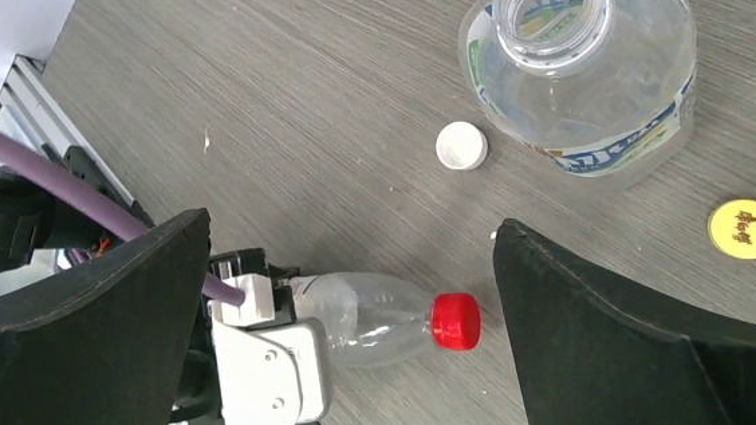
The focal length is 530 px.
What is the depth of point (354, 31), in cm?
40.8
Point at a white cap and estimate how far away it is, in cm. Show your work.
Location: (460, 148)
Opposite edges: (436, 146), (488, 146)
Apparent size = 488 - 436 = 52 px
Actual size ≈ 3.4 cm
Distance from the camera = focal length · actual size / apparent size = 530 · 3.4 / 52 = 34.7 cm
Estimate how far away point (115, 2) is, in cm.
59.0
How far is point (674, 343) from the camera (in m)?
0.06
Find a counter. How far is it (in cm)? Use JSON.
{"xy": [329, 2], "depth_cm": 42.5}
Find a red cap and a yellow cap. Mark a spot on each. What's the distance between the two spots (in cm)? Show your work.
Red cap: at (456, 321), depth ≈ 28.8 cm
Yellow cap: at (745, 227), depth ≈ 25.6 cm
Gap in the image plane ≈ 14.8 cm
Depth gap = 28.8 - 25.6 = 3.2 cm
Distance = √(gap in the image plane² + depth gap²) = √(14.8² + 3.2²) = 15.1 cm
